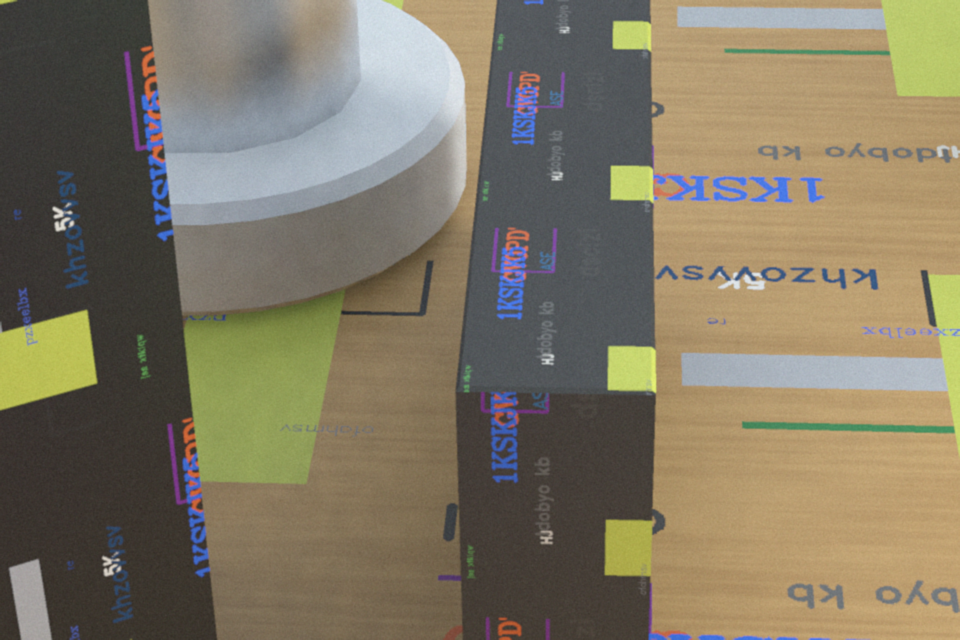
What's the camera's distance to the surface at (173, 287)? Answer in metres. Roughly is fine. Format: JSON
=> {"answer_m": 0.43}
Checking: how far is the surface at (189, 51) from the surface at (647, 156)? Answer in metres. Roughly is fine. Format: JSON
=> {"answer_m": 0.16}
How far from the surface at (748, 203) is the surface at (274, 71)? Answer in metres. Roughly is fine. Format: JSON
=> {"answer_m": 0.14}
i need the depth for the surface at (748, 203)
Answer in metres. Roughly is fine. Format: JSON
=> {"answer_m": 0.67}
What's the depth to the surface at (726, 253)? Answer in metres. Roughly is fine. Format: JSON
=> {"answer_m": 0.65}
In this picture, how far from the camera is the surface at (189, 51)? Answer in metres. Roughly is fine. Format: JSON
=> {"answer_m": 0.61}
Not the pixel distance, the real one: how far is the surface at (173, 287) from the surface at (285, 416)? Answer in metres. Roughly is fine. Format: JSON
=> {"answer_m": 0.16}
